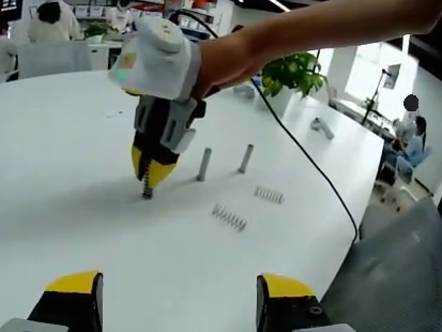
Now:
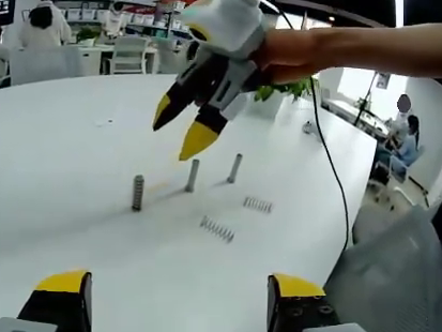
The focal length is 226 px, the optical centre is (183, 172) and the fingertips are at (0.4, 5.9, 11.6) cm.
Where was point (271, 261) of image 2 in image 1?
[281, 253]
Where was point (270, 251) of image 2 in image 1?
[281, 242]
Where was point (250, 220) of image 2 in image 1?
[262, 210]
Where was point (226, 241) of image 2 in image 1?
[237, 230]
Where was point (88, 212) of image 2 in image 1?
[97, 201]
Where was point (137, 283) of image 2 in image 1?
[147, 272]
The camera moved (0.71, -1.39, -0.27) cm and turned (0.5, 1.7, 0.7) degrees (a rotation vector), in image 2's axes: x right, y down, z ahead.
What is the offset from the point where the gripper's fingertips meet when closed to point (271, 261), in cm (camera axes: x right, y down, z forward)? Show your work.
Same point in image 1: (281, 253)
Lens distortion: too large to triangulate
Depth ≈ 28.7 cm
Right of the camera ≈ 12.5 cm
Down from the camera ≈ 12.7 cm
From the fingertips = (right, down, depth) − fingertips = (12.5, 12.7, 28.7) − (0.4, 5.9, 11.6) = (12.1, 6.8, 17.1) cm
Would the fingertips close on that exact spot? no
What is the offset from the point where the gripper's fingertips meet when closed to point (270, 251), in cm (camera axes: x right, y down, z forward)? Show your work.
Same point in image 1: (281, 242)
Lens distortion: too large to triangulate
Depth ≈ 30.4 cm
Right of the camera ≈ 12.8 cm
Down from the camera ≈ 11.6 cm
From the fingertips = (right, down, depth) − fingertips = (12.8, 11.6, 30.4) − (0.4, 5.9, 11.6) = (12.4, 5.7, 18.8) cm
Would the fingertips close on that exact spot? no
